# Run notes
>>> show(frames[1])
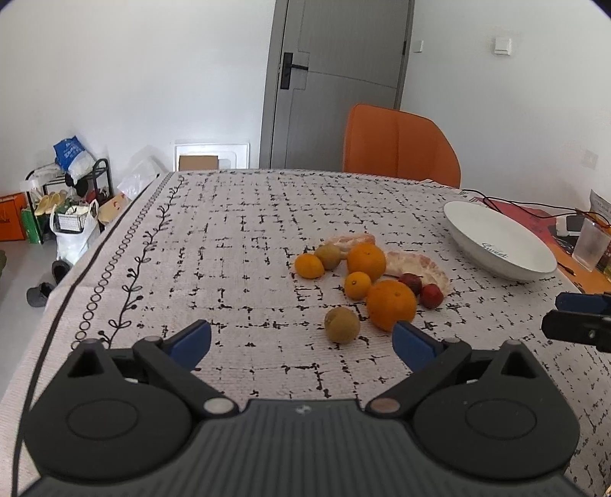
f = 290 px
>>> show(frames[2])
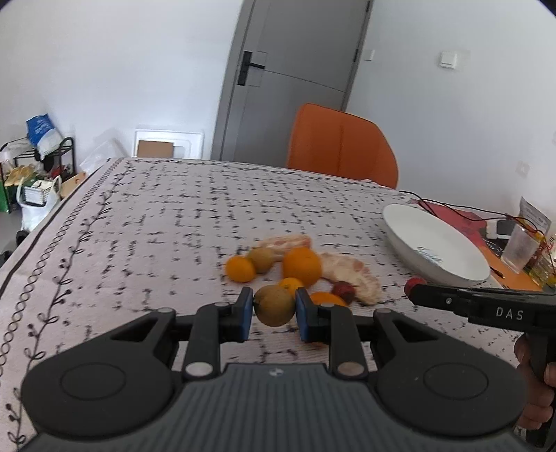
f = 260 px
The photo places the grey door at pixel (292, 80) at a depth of 59.0in.
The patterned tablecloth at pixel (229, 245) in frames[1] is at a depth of 11.6in.
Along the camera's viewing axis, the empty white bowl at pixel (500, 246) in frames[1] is 14.9in out.
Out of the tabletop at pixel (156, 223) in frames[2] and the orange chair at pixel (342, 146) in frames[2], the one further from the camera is the orange chair.
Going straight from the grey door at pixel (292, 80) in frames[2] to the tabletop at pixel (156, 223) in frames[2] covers 62.8in.
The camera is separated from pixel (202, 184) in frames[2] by 15.3in.
